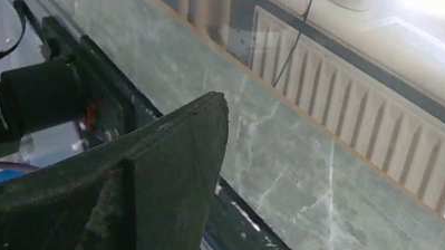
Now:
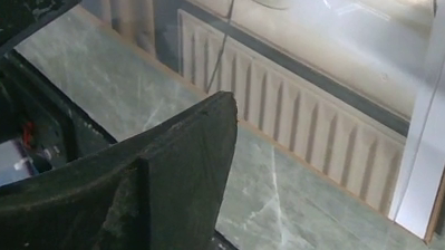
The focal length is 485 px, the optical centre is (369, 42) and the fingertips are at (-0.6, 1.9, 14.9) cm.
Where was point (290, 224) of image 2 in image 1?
[341, 221]
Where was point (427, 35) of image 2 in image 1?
out of view
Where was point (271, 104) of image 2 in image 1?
[337, 100]
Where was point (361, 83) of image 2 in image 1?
[430, 85]
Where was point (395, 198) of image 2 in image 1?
out of view
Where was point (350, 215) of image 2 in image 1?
[404, 215]
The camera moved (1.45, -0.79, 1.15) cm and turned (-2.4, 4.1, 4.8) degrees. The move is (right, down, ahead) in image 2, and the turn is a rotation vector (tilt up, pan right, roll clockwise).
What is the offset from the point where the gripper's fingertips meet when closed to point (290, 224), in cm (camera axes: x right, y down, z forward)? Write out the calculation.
Match in image 1: (341, 221)
Lens distortion: small
With the camera's turn undone = (341, 221) rotated by (2.4, -4.1, -4.8) degrees = (321, 202)
Disparity in x = 321 - 290 = 31 px
Pixels from centre = 321 - 369 = -48 px
Depth = (focal length · move right - pixels from centre · move ahead) / disparity = (485 · 1.45 - (-48) · 1.15) / 31 = (703.25 - (-55.2)) / 31 = 758.45 / 31 = 24.5 cm
Right of the camera = (x - centre x) · depth / focal length = (290 - 369) · 24.5 / 485 = -4.0 cm
Down from the camera = (y - centre y) · depth / focal length = (224 - 42) · 24.5 / 485 = 9.2 cm
From the fingertips = (right, down, depth) - fingertips = (-4.0, 9.2, 24.5) - (-0.6, 1.9, 14.9) = (-3.4, 7.3, 9.6) cm
Between the fingers? no
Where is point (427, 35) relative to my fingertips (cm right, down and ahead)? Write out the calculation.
Match in image 1: out of view, so can't triangulate
Estimated depth ≈ 15.6 cm
Right of the camera = (x - centre x) · depth / focal length = (427 - 369) · 15.6 / 485 = 1.9 cm
Down from the camera = (y - centre y) · depth / focal length = (35 - 42) · 15.6 / 485 = -0.2 cm
From the fingertips = (right, down, depth) - fingertips = (1.9, -0.2, 15.6) - (-0.6, 1.9, 14.9) = (2.5, -2.1, 0.7) cm
Between the fingers? no
